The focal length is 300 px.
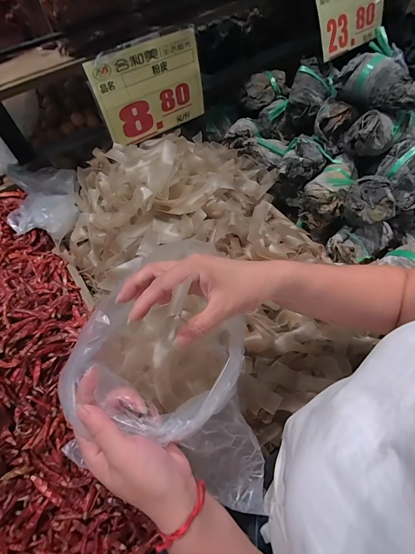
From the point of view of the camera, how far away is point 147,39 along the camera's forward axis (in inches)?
19.35

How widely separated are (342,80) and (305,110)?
3.06 inches

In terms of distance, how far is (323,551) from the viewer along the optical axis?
176mm

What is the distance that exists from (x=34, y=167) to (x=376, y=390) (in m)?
0.716

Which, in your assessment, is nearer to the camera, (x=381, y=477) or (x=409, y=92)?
(x=381, y=477)

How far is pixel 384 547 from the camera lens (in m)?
0.152

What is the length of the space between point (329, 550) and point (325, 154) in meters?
0.557

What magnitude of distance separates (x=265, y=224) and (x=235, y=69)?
0.628 meters

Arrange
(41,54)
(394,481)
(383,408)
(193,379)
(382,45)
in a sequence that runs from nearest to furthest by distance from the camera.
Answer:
(394,481), (383,408), (193,379), (41,54), (382,45)

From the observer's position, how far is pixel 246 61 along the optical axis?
2.973ft

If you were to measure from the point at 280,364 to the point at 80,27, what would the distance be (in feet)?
1.909

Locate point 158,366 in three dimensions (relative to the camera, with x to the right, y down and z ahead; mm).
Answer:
(-55, 99, 332)

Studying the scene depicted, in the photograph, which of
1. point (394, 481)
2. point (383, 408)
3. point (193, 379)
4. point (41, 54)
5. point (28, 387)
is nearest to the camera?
point (394, 481)

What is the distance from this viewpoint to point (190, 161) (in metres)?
0.523

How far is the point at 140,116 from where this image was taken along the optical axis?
0.557 meters

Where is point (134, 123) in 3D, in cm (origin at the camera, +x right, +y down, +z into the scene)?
(-13.6, -28.6, 55.7)

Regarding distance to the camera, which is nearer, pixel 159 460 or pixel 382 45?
pixel 159 460

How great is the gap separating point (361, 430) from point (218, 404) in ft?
0.394

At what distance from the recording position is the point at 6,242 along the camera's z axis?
0.574 m

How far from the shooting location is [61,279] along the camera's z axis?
54.4 cm

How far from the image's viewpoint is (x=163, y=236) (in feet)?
1.524

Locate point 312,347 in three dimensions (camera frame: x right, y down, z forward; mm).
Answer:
(158, 107, 450)

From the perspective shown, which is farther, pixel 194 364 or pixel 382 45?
pixel 382 45
